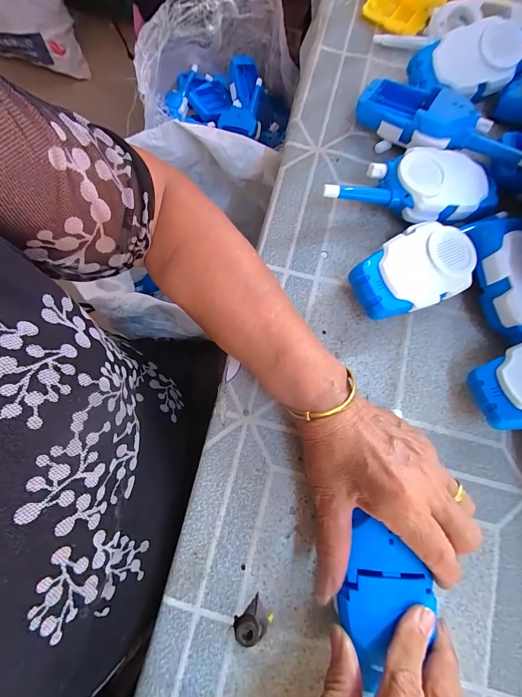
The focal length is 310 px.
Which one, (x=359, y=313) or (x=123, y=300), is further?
(x=123, y=300)

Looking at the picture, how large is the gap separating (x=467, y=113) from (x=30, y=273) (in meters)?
0.349

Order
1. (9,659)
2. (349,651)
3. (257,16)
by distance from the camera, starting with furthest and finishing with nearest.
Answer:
1. (257,16)
2. (349,651)
3. (9,659)

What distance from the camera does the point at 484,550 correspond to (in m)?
0.231

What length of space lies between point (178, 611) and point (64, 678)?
0.074 meters

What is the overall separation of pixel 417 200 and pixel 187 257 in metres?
0.194

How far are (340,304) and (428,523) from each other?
0.562 ft

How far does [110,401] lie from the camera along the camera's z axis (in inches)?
7.24

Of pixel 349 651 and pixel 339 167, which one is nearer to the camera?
pixel 349 651

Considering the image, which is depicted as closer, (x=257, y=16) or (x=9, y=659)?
(x=9, y=659)

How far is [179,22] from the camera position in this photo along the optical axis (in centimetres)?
42.3

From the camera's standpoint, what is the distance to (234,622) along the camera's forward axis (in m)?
0.219

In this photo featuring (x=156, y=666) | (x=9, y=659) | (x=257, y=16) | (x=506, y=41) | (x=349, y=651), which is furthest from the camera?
(x=257, y=16)

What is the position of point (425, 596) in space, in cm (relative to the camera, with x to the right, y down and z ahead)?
(10.4, 15.7, 19.7)

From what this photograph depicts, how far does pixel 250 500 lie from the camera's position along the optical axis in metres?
0.241

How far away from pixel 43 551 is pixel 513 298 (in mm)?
336

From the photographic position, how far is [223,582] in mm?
225

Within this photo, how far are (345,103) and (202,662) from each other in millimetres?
488

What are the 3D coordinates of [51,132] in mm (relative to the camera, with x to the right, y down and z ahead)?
(-110, -113, 164)

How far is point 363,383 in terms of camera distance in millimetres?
262

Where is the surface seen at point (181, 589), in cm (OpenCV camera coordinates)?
(-5.8, 17.3, 22.6)

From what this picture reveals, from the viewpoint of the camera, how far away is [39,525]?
0.148 meters

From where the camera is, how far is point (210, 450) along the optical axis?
0.815 ft
